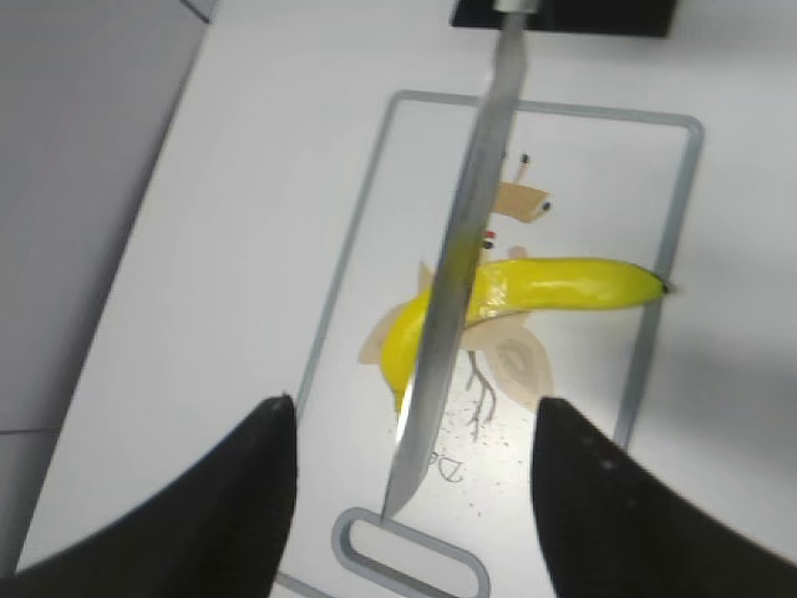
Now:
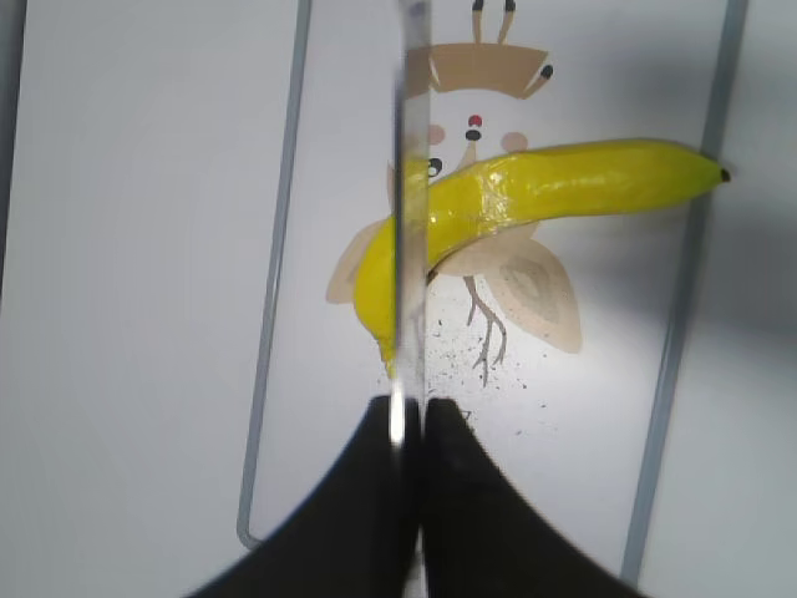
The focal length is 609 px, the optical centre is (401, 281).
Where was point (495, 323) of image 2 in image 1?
[488, 390]
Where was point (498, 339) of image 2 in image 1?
[489, 403]
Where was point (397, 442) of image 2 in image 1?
on the gripper
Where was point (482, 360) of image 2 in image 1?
[474, 420]
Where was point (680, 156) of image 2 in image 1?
[634, 273]
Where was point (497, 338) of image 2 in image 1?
[488, 402]
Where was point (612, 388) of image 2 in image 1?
hidden
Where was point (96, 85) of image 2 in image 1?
[211, 180]
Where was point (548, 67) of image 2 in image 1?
[547, 204]
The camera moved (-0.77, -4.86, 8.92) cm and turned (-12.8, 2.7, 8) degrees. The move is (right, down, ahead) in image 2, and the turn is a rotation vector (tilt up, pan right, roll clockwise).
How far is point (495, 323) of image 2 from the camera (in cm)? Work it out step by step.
Match in image 1: (488, 390)
Lens distortion: small
Corrected for the turn = (488, 390) rotated by (12.8, -2.7, -8) degrees = (463, 242)
Parallax in y = 242 - 323 = -81 px
Pixels from centre = 242 - 281 = -39 px
Depth = (focal length * move down - pixels from centre * move ahead) / parallax = (609 * (-4.86) - (-39) * 8.92) / (-81) = (-2959.74 - (-347.88)) / (-81) = -2611.86 / (-81) = 32.2 cm
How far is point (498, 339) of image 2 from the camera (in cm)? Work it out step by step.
Match in image 1: (489, 403)
Lens distortion: small
Corrected for the turn = (489, 403) rotated by (12.8, -2.7, -8) degrees = (465, 254)
Parallax in y = 254 - 339 = -85 px
Pixels from centre = 254 - 281 = -27 px
Depth = (focal length * move down - pixels from centre * move ahead) / parallax = (609 * (-4.86) - (-27) * 8.92) / (-85) = (-2959.74 - (-240.84)) / (-85) = -2718.9 / (-85) = 32.0 cm
